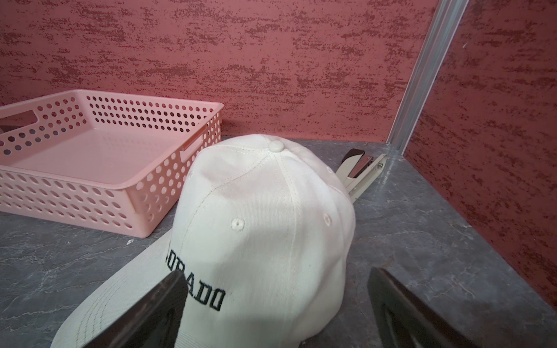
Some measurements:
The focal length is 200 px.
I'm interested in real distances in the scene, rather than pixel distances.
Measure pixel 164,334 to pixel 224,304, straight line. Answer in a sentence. The 3D distance between pixel 164,334 and pixel 224,304 comes to 3.0 inches.
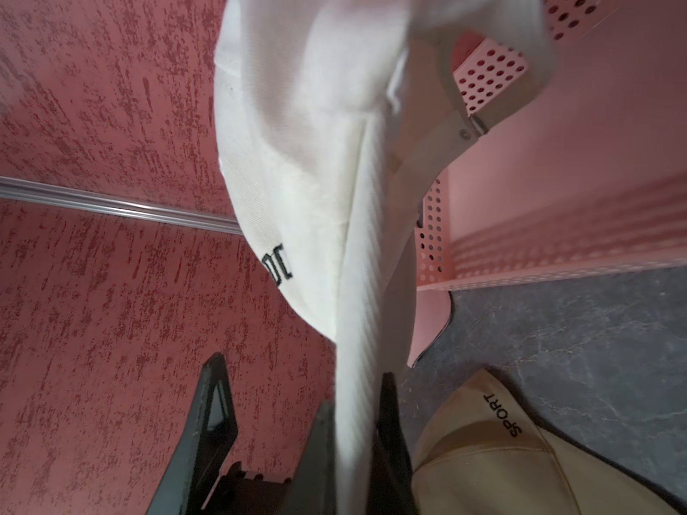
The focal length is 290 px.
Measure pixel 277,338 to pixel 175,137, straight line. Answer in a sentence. The 3D distance between pixel 277,338 and pixel 175,137 comes to 19.1 inches.
